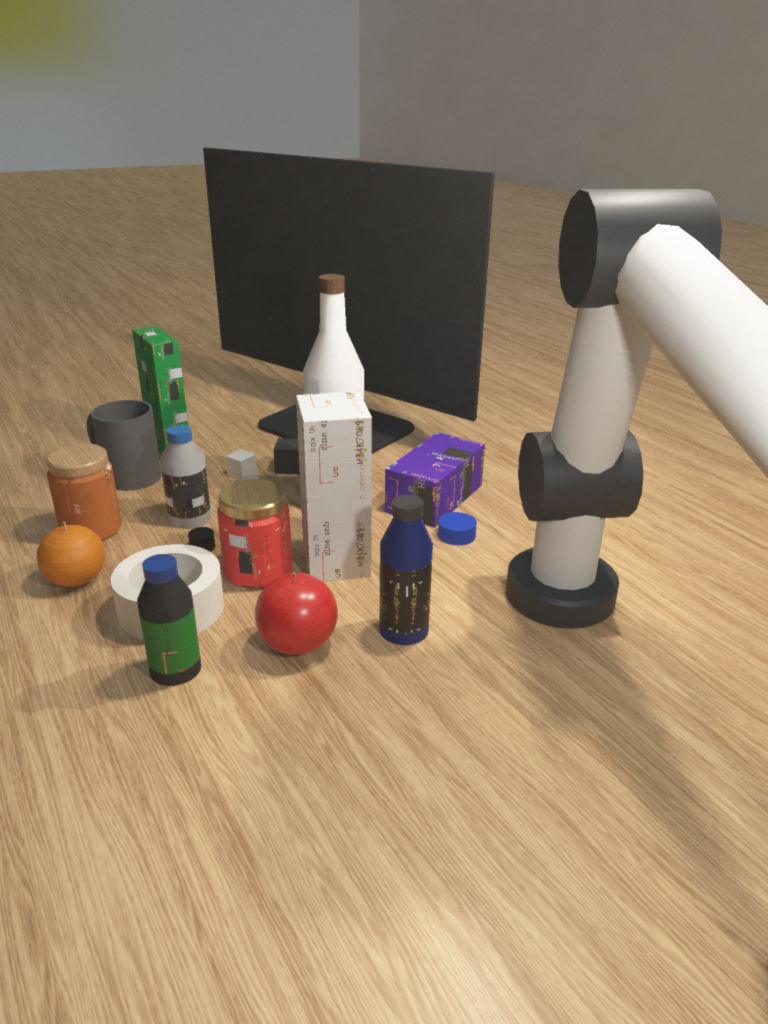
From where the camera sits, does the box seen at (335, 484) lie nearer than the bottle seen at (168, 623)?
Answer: No.
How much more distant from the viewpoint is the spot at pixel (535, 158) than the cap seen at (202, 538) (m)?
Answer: The spot at pixel (535, 158) sits 3.194 m further back.
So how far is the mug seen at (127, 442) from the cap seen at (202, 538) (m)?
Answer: Best guess: 0.213 m.
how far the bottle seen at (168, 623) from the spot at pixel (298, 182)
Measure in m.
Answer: My estimate is 0.723 m.
